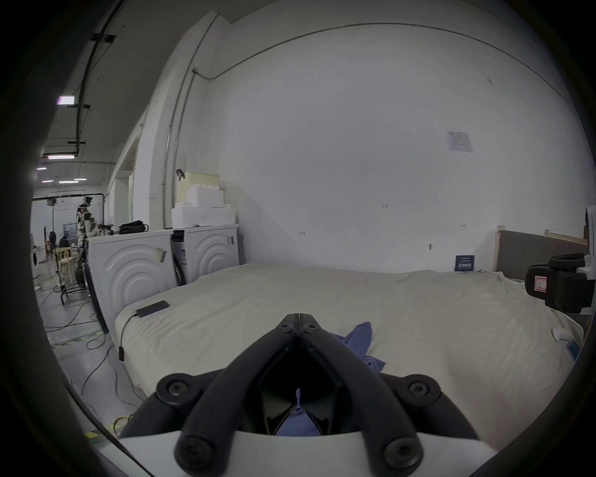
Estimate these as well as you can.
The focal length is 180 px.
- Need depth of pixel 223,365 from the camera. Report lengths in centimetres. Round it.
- ~35 centimeters.
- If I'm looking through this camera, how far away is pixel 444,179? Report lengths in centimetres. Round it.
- ~91 centimeters.
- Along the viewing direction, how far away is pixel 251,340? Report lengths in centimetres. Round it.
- ~47 centimeters.
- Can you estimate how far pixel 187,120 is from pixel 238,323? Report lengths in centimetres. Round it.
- ~244 centimeters.
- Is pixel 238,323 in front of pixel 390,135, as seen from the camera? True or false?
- True.
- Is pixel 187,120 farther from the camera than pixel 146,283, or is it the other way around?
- Pixel 187,120.
